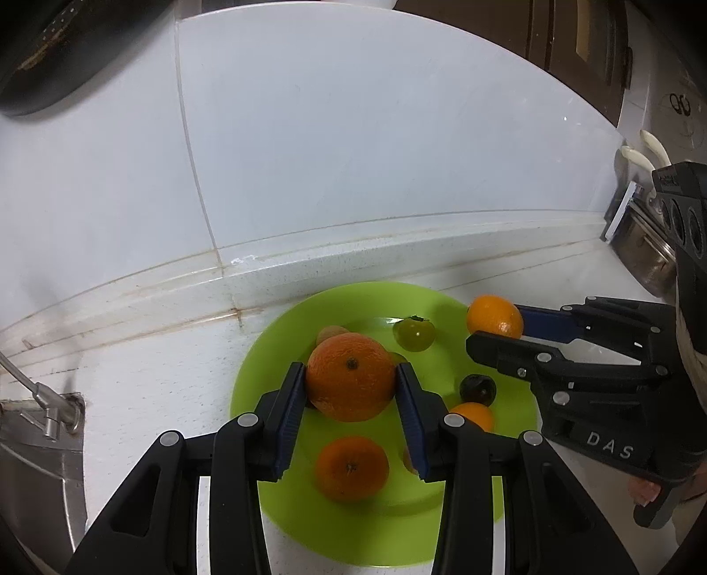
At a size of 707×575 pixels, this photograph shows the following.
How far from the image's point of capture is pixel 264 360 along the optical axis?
0.184m

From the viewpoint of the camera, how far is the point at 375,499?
133mm

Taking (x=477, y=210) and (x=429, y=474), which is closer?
(x=429, y=474)

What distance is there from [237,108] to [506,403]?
10.88 inches

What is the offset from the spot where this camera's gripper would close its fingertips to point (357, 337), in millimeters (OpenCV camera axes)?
(3, -19, -19)

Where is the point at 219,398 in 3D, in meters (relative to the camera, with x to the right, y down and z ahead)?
(-0.099, 0.074, 0.179)

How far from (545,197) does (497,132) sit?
6.12 inches

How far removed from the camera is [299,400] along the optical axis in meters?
0.098

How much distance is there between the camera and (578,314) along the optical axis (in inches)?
4.54

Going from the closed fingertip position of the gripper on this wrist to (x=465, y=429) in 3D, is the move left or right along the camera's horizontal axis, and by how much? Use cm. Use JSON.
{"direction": "right", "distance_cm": 3.5}

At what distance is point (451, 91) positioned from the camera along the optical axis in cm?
15.8

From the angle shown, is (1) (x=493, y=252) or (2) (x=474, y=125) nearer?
(2) (x=474, y=125)

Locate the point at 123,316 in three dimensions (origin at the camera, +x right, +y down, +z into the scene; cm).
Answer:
(-21.3, 1.5, 18.8)

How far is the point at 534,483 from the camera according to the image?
0.045 metres

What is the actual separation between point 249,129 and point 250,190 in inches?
1.84

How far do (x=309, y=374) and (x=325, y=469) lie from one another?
64mm

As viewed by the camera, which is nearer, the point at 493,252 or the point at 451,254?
the point at 451,254

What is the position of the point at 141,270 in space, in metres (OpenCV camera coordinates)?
(-0.179, -0.026, 0.182)

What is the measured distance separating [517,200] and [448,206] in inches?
4.36

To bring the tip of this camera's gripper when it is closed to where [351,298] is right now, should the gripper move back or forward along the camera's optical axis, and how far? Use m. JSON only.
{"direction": "forward", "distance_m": 0.098}

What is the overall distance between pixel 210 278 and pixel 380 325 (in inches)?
5.80

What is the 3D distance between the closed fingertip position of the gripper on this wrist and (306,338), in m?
0.080

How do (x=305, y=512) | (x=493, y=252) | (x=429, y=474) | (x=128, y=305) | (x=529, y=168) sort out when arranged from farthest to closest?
(x=493, y=252) → (x=529, y=168) → (x=128, y=305) → (x=305, y=512) → (x=429, y=474)

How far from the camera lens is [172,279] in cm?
19.7

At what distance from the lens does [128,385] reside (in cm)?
17.3

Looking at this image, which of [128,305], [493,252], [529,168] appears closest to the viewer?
[128,305]

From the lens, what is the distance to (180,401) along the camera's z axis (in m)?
0.173
